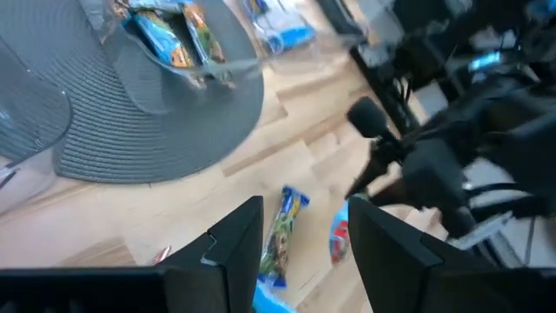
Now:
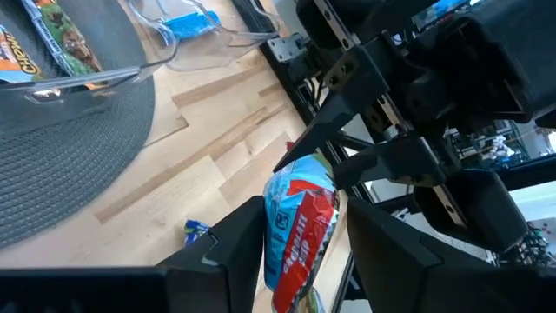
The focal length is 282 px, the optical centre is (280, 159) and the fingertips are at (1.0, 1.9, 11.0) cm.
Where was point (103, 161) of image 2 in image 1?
[228, 133]
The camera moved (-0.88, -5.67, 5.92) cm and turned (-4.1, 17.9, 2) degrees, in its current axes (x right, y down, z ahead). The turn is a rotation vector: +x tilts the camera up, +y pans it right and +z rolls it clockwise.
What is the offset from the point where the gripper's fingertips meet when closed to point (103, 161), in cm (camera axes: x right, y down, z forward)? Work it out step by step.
Same point in image 1: (228, 133)
Lens distortion: small
Corrected for the turn = (228, 133) rotated by (4.1, -17.9, -2) degrees = (125, 112)
Parallax in y = 112 - 161 = -49 px
Pixels from centre = 112 - 159 = -47 px
Depth = (focal length * move down - pixels from centre * move ahead) / parallax = (282 * (-5.67) - (-47) * 5.92) / (-49) = (-1598.94 - (-278.24)) / (-49) = -1320.7 / (-49) = 27.0 cm
Right of the camera = (x - centre x) * depth / focal length = (103 - 280) * 27.0 / 282 = -16.9 cm
Down from the camera = (y - centre y) * depth / focal length = (161 - 159) * 27.0 / 282 = 0.2 cm
Offset = (right, down, depth) - fingertips = (-16.9, 0.2, 27.0) - (1.0, 1.9, 11.0) = (-17.9, -1.7, 16.0) cm
Between the fingers? no
